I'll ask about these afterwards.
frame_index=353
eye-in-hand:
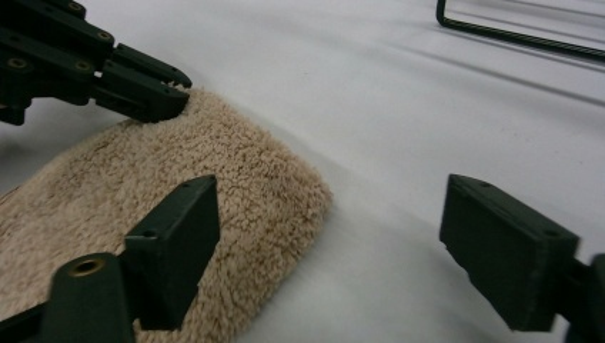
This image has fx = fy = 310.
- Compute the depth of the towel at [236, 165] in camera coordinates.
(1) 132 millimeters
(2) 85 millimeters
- 1
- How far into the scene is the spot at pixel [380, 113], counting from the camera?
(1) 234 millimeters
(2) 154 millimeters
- 2
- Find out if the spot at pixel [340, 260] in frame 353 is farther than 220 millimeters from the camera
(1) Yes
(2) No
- 2
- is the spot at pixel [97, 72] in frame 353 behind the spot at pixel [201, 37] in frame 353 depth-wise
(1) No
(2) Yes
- 1
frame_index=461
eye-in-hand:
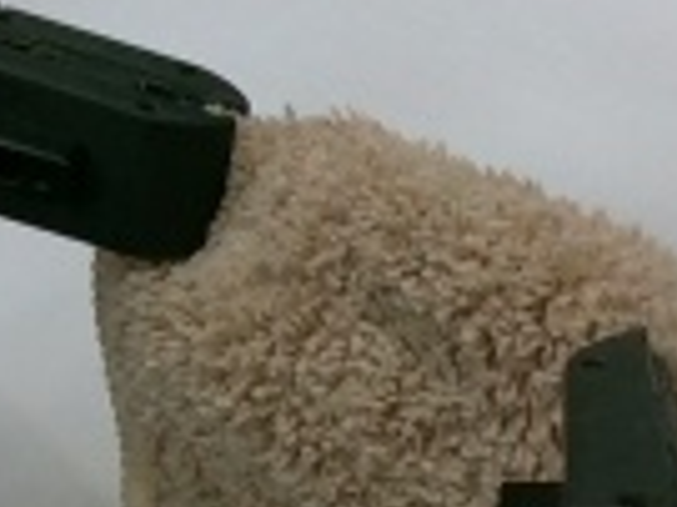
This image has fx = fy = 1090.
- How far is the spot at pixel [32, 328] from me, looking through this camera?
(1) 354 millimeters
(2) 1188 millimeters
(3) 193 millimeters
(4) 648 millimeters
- 1
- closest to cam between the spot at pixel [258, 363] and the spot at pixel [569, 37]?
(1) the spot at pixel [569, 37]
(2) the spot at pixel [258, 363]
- 2
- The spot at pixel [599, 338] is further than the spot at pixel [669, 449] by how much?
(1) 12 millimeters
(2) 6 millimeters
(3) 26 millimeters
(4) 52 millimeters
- 3
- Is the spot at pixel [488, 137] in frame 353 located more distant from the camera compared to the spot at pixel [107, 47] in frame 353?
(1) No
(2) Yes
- 1
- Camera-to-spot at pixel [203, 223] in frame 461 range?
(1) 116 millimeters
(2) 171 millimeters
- 2
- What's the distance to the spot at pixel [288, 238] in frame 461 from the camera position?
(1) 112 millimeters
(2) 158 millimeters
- 2
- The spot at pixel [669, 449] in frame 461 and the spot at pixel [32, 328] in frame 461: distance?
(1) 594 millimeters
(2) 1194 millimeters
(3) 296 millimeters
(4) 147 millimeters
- 3
